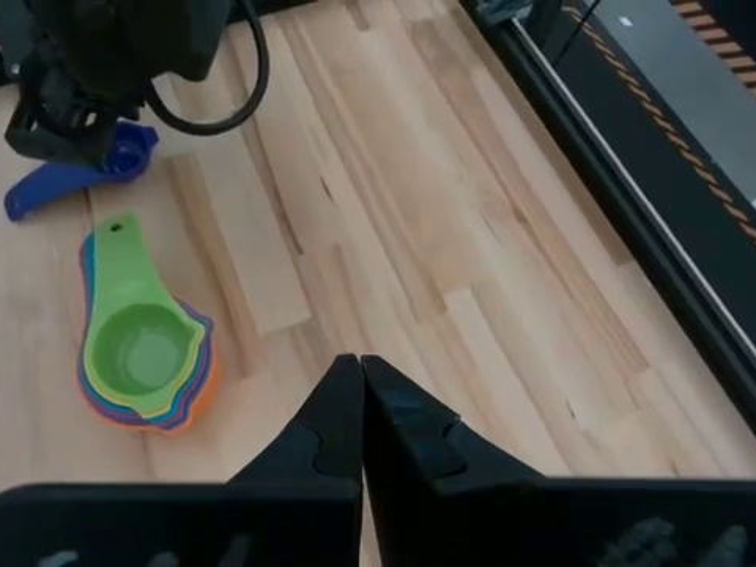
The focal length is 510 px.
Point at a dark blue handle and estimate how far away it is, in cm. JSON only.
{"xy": [57, 180], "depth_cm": 39.8}
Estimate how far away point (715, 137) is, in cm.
146.2
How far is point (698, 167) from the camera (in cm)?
142.4
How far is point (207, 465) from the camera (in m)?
0.34
